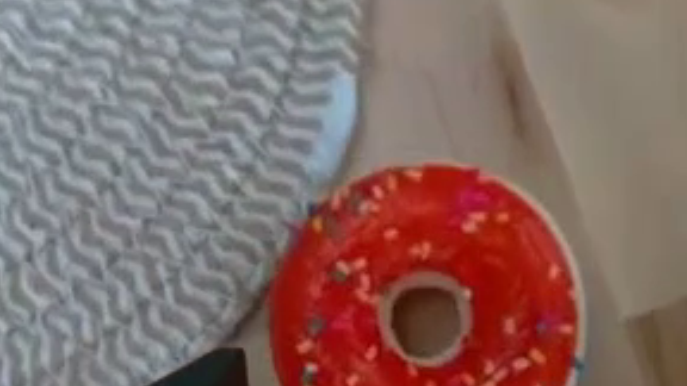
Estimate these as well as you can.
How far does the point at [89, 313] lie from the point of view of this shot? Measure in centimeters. The point at [89, 313] sits about 13.6 centimeters away.
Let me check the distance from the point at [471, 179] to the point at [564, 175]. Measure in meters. It's about 0.023 meters.
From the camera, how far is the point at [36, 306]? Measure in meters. That's 0.137 meters.
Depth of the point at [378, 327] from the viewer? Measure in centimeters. Estimated at 12.1 centimeters.
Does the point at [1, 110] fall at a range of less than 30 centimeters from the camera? yes
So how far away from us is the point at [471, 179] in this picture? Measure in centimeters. Maybe 12.1 centimeters.
